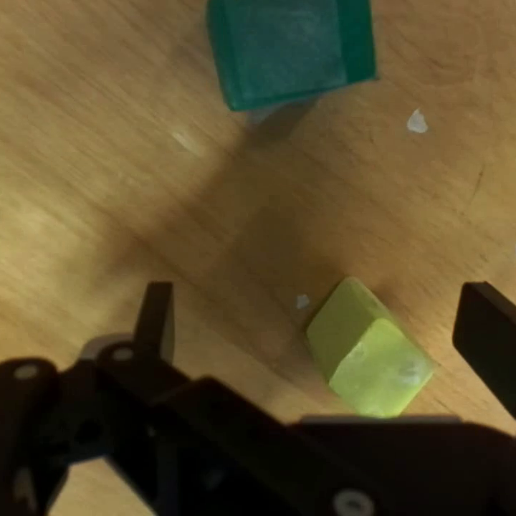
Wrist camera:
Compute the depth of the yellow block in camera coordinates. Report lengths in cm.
It's roughly 15.7 cm from the lens.
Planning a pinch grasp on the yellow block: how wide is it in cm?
Something like 2.8 cm.
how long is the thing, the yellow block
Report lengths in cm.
That's around 4.2 cm.
